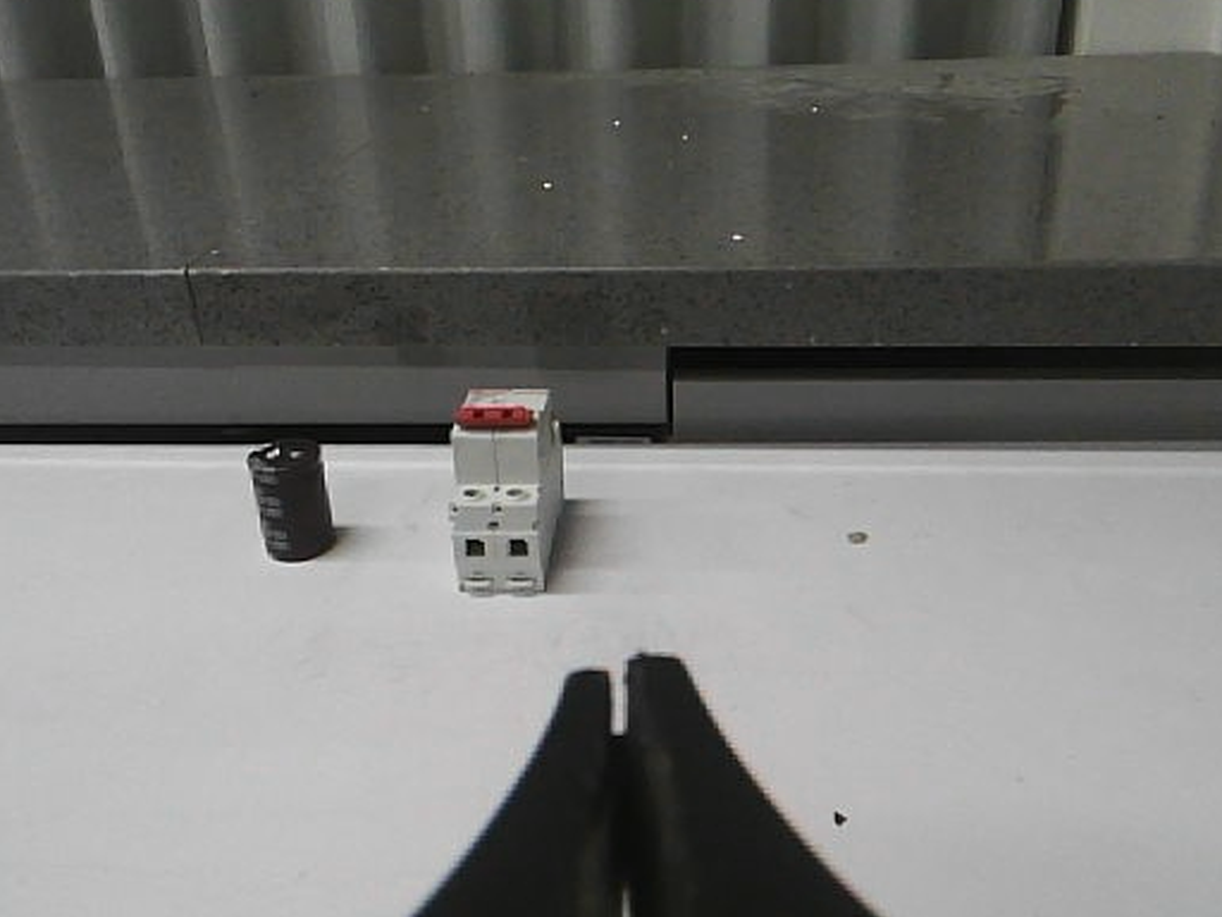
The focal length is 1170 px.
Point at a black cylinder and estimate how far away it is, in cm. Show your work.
Location: (285, 466)
Opposite edges: (281, 443), (305, 560)
Size in the image = √((305 − 281)² + (560 − 443)²) = 119 px
Actual size ≈ 5.2 cm
Distance = focal length × actual size ÷ size in the image = 1170 × 5.2 ÷ 119 = 51.1 cm
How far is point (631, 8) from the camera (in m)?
1.03
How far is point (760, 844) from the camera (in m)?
0.08
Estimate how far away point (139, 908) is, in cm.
34.3
